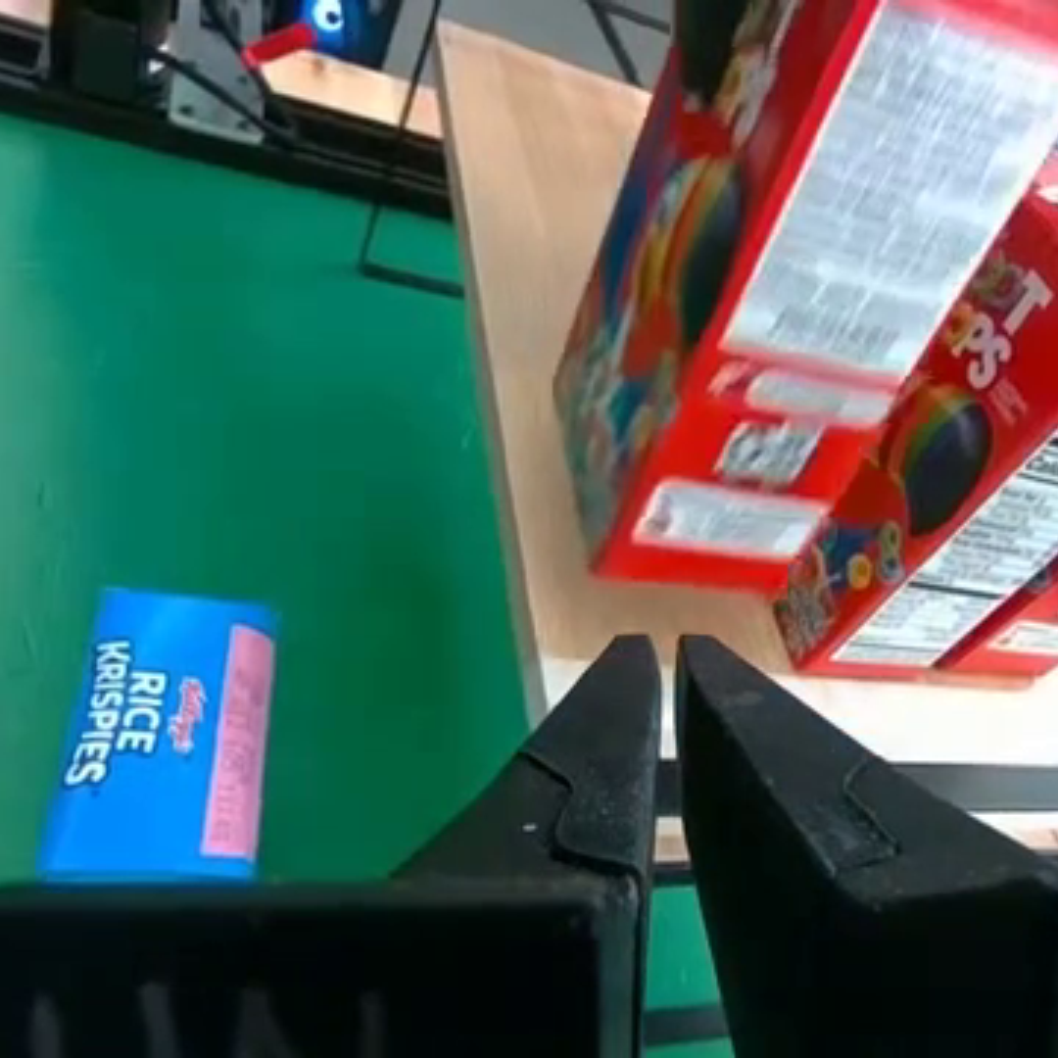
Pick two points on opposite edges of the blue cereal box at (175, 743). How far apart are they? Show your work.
True size ≈ 3.8 cm
Endpoints: (70, 732), (263, 753)
Apparent size = √((263 - 70)² + (753 - 732)²) = 194 px
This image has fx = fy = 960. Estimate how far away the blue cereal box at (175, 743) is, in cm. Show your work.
Distance = focal length · true size / apparent size = 960 · 3.8 / 194 = 18.8 cm
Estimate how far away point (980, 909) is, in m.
0.041
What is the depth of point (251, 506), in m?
0.402
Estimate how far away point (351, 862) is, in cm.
32.2
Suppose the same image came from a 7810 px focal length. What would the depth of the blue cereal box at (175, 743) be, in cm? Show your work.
Distance = focal length · true size / apparent size = 7810 · 3.8 / 194 = 153.0 cm
